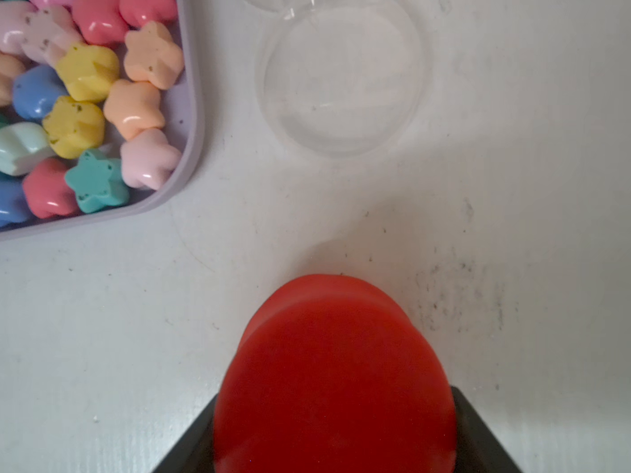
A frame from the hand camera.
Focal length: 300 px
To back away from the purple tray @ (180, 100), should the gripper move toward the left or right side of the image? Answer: right
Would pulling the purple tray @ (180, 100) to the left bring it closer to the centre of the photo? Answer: no
